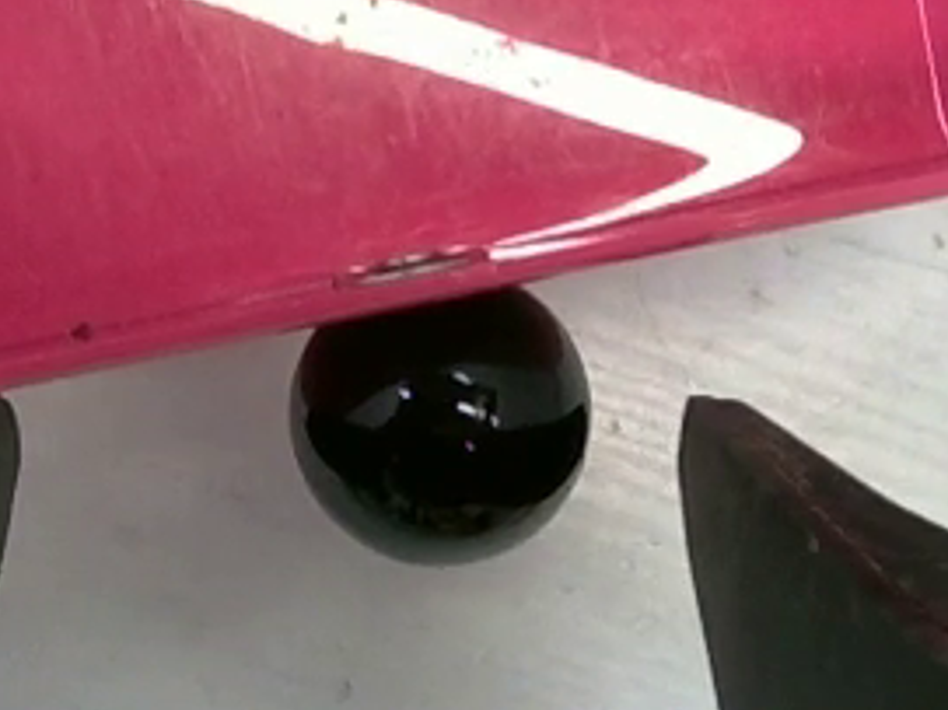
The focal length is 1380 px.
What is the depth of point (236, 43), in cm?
15.0
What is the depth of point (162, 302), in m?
0.148
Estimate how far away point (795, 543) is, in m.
0.106
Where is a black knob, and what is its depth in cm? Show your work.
Position in the image: (435, 414)
Opposite edges: (300, 459), (589, 408)
Apparent size = √((589 − 300)² + (459 − 408)²) = 293 px
Real size ≈ 3.0 cm
Depth = focal length × real size ÷ apparent size = 1380 × 3.0 ÷ 293 = 14.1 cm
